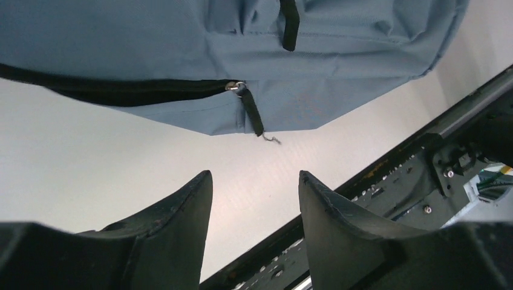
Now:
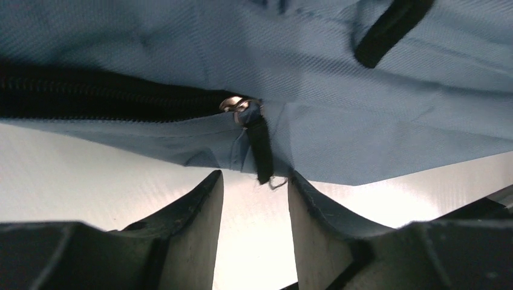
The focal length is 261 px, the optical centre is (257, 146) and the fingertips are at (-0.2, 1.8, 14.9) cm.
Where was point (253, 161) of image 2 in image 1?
[250, 124]
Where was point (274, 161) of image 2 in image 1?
[262, 121]
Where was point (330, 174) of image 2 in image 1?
[299, 123]
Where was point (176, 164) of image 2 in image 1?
[206, 134]
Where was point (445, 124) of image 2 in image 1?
[353, 76]
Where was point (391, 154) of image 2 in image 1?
[330, 101]
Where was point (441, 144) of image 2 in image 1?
[356, 89]
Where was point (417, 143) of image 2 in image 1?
[344, 91]
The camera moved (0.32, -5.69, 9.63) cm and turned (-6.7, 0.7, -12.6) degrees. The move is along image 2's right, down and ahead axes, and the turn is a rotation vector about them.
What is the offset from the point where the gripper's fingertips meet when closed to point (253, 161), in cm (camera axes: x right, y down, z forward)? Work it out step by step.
Match in image 1: (250, 124)
Lens distortion: small
Corrected for the turn = (250, 124) rotated by (6.7, -0.7, 12.6) degrees = (255, 92)
Disparity in y = 92 − 161 = -69 px
Pixels from centre = 92 − 146 = -54 px
Depth = (focal length × move down − pixels from centre × move ahead) / disparity = (261 × (-5.69) − (-54) × 9.63) / (-69) = (-1485.09 − (-520.02)) / (-69) = -965.07 / (-69) = 14.0 cm
Right of the camera = (x − centre x) × depth / focal length = (253 − 257) × 14.0 / 261 = -0.2 cm
Down from the camera = (y − centre y) × depth / focal length = (161 − 146) × 14.0 / 261 = 0.8 cm
Offset = (right, down, depth) − fingertips = (-0.2, 0.8, 14.0) − (-0.2, 1.8, 14.9) = (0.0, -1.0, -0.9) cm
Between the fingers? maybe
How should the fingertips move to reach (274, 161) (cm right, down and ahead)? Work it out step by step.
Match in image 1: (262, 121)
Lens distortion: small
Corrected for the turn = (262, 121) rotated by (6.7, -0.7, 12.6) degrees = (268, 91)
Disparity in y = 91 − 161 = -70 px
Pixels from centre = 91 − 146 = -55 px
Depth = (focal length × move down − pixels from centre × move ahead) / disparity = (261 × (-5.69) − (-55) × 9.63) / (-70) = (-1485.09 − (-529.65)) / (-70) = -955.44 / (-70) = 13.6 cm
Right of the camera = (x − centre x) × depth / focal length = (274 − 257) × 13.6 / 261 = 0.9 cm
Down from the camera = (y − centre y) × depth / focal length = (161 − 146) × 13.6 / 261 = 0.8 cm
Offset = (right, down, depth) − fingertips = (0.9, 0.8, 13.6) − (-0.2, 1.8, 14.9) = (1.1, -1.0, -1.3) cm
Between the fingers? maybe
